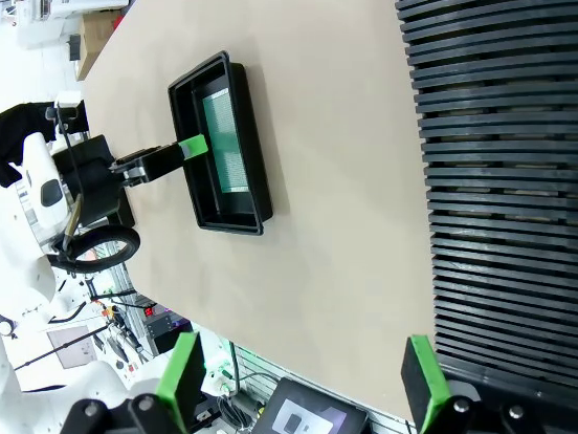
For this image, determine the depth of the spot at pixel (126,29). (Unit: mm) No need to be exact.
570 mm
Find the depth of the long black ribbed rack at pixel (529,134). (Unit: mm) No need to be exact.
175 mm
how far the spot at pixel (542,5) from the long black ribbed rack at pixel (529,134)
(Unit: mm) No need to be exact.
74 mm
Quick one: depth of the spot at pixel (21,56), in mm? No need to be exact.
2572 mm
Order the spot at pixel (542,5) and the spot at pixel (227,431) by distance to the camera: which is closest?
The spot at pixel (542,5)
